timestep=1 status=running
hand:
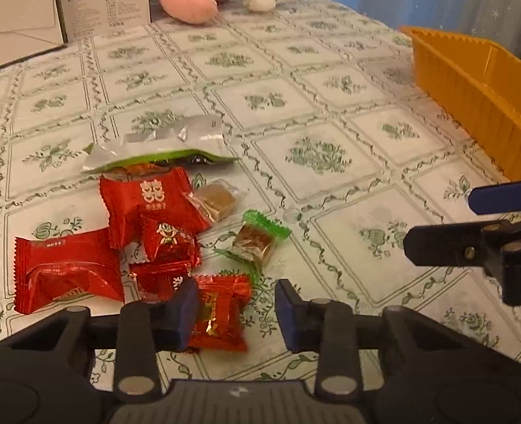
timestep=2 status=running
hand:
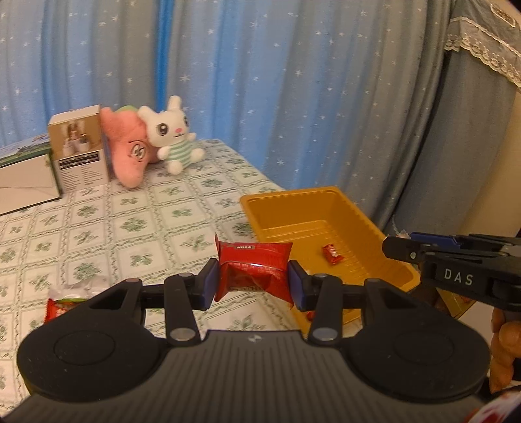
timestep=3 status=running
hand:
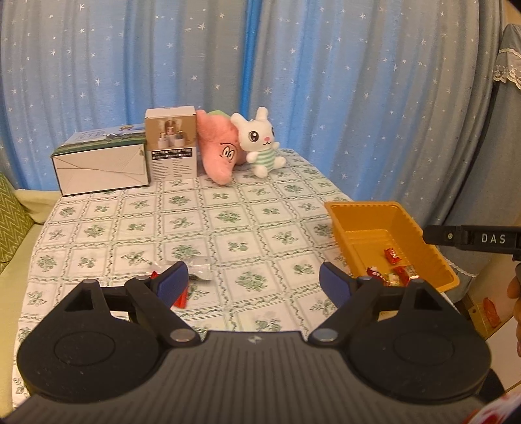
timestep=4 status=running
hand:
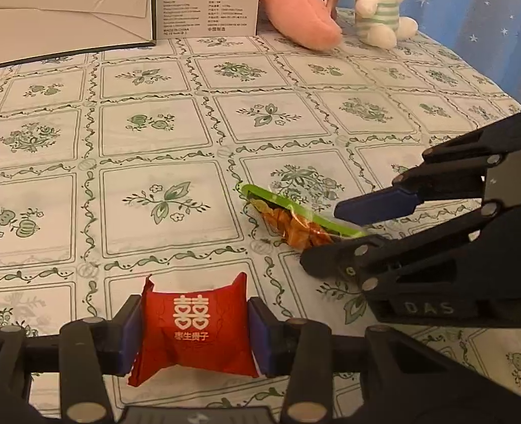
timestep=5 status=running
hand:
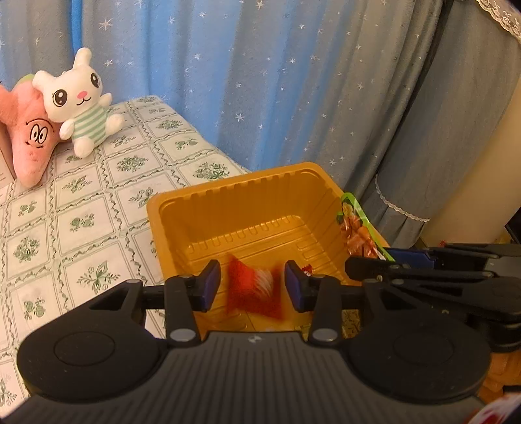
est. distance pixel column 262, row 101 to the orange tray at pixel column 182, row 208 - 590 millimetres
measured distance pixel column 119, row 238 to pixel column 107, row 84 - 440 millimetres
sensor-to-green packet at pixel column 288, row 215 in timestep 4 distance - 215 millimetres
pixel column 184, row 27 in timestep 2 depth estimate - 558 millimetres
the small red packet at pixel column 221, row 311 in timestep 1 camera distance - 159 millimetres
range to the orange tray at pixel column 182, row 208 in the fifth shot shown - 245 millimetres
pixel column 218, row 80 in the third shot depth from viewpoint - 712 millimetres
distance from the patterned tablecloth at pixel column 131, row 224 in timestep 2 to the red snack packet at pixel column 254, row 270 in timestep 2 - 368 millimetres
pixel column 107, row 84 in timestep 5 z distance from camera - 465 millimetres
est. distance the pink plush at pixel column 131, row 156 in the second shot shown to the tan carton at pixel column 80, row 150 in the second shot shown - 130 millimetres
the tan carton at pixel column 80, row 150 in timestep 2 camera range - 449 millimetres
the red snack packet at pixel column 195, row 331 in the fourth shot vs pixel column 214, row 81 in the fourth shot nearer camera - the red snack packet at pixel column 195, row 331 in the fourth shot
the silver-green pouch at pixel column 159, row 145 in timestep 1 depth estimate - 233 millimetres
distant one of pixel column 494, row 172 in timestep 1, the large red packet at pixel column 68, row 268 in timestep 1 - pixel column 494, row 172 in timestep 1
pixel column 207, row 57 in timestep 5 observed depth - 589 millimetres
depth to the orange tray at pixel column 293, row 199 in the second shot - 455 millimetres
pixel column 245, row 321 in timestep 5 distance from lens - 222 millimetres
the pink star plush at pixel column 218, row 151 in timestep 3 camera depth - 641 millimetres
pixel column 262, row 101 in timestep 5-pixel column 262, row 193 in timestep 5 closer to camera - pixel column 262, row 193 in timestep 5
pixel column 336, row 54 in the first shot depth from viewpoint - 403 millimetres
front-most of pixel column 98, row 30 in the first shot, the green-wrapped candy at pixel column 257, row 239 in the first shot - the green-wrapped candy at pixel column 257, row 239 in the first shot
